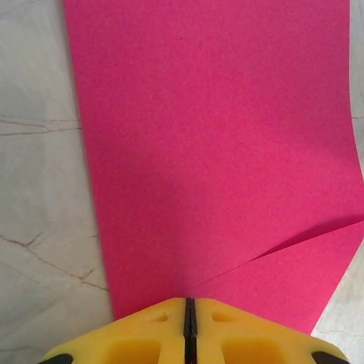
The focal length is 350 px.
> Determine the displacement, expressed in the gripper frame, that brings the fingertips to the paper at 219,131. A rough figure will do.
Right: 0.01 m, up: 0.04 m and forward: 0.02 m.
